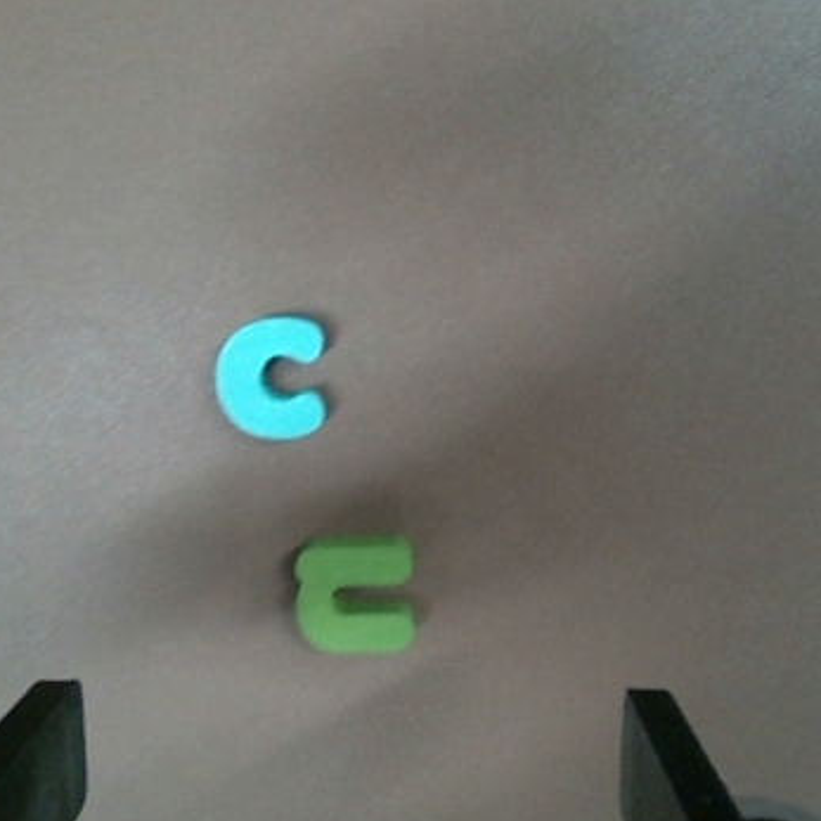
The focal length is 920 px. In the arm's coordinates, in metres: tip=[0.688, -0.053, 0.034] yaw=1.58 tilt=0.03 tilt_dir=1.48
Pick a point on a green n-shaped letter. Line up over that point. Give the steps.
Green n-shaped letter: at (339, 623)
Spot straight below the gripper: (360, 655)
Offset right in the picture ≈ -0.004 m
Offset up in the picture ≈ 0.010 m
Picture right, in the arm's axes = (cos(yaw), sin(yaw)) = (cos(1.58), sin(1.58)) = (-0.009, 1.000)
Picture up, in the arm's axes = (-sin(yaw), cos(yaw)) = (-1.000, -0.009)
Move = offset right * picture right + offset up * picture up = -0.004 * (-0.009, 1.000) + 0.010 * (-1.000, -0.009) = (-0.010, -0.004) m
Target = tip + move = (0.688, -0.053) + (-0.010, -0.004) = (0.678, -0.057) m
Distance to move = sqrt((-0.010)^2 + (-0.004)^2) = 0.011 m
Already lined up (within 0.02 m)? 0.011 < 0.02, so yes
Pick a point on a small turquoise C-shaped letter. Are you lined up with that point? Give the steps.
Small turquoise C-shaped letter: at (266, 412)
Spot straight below the gripper: (360, 655)
Offset right in the picture ≈ -0.017 m
Offset up in the picture ≈ 0.055 m
Picture right, in the arm's axes = (cos(yaw), sin(yaw)) = (cos(1.58), sin(1.58)) = (-0.009, 1.000)
Picture up, in the arm's axes = (-sin(yaw), cos(yaw)) = (-1.000, -0.009)
Move = offset right * picture right + offset up * picture up = -0.017 * (-0.009, 1.000) + 0.055 * (-1.000, -0.009) = (-0.055, -0.017) m
Target = tip + move = (0.688, -0.053) + (-0.055, -0.017) = (0.633, -0.070) m
Distance to move = sqrt((-0.055)^2 + (-0.017)^2) = 0.058 m
Lined up (within 0.02 m)? 0.058 >= 0.02, so no
